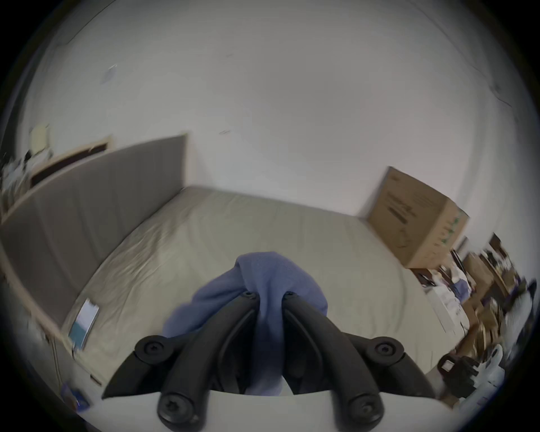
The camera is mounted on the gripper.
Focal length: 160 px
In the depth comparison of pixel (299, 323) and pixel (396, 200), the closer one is pixel (299, 323).
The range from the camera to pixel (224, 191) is 109 cm.
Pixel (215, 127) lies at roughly 90 cm from the camera.
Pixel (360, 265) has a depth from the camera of 68 cm.
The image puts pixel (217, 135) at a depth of 93 cm.
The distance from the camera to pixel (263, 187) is 111 cm.
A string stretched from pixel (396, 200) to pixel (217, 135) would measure 132 cm.
